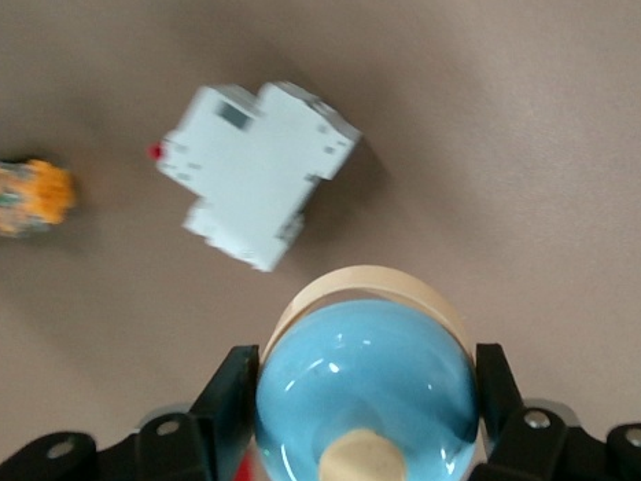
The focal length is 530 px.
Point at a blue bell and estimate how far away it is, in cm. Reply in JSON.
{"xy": [365, 388], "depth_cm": 12.2}
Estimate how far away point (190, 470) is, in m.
0.091
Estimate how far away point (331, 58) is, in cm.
25.5
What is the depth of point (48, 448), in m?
0.101
